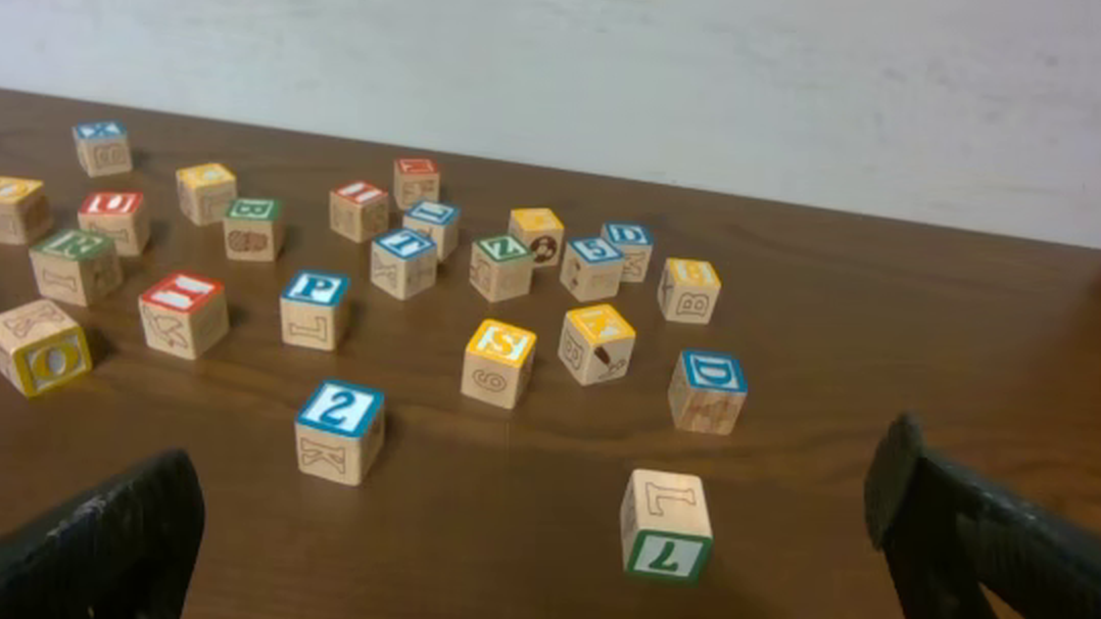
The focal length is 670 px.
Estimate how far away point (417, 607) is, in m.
0.249
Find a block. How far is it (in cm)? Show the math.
Position in the image: (342, 415)
Endpoints: (328, 478), (351, 384)
Size in the image = sqrt((351 - 328)**2 + (478 - 384)**2) = 97 px
Actual size ~ 4.1 cm
Distance = focal length * actual size / size in the image = 670 * 4.1 / 97 = 28.3 cm
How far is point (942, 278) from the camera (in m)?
0.536
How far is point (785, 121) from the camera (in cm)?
58.6
